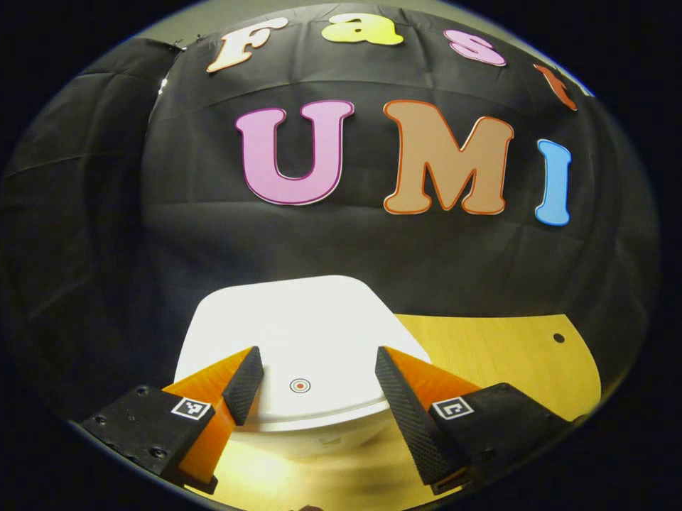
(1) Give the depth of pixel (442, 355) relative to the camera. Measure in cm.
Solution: Its depth is about 44.1 cm.
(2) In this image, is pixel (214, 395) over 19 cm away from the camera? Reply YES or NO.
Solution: NO
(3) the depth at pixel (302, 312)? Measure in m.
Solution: Looks like 0.206 m.
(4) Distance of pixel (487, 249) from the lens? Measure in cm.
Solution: 48.8 cm from the camera.
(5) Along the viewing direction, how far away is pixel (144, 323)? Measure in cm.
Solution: The depth is 57.1 cm.
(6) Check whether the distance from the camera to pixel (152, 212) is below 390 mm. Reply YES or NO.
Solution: NO
